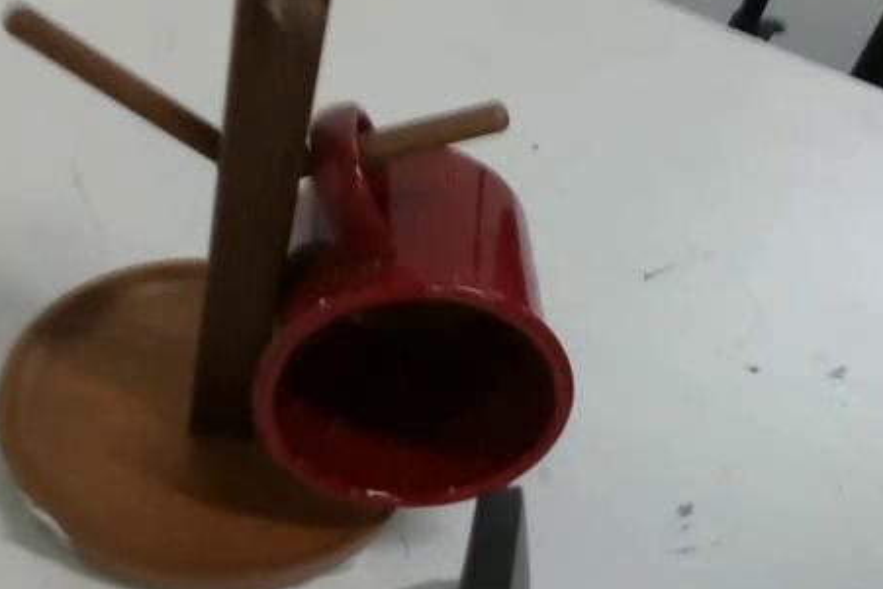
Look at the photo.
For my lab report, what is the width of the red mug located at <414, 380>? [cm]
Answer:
Just about 9 centimeters.
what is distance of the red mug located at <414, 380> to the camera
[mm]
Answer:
Roughly 436 millimeters.
